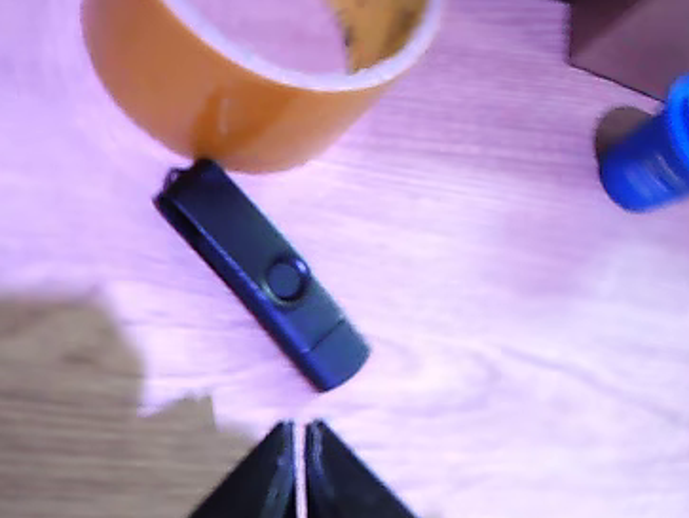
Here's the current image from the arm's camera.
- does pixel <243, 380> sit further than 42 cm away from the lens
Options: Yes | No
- No
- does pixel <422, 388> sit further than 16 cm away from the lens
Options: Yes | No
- Yes
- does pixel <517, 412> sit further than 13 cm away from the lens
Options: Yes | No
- Yes
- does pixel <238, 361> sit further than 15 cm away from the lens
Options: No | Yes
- Yes
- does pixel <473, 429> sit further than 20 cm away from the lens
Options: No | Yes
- Yes
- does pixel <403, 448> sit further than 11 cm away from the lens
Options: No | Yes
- Yes
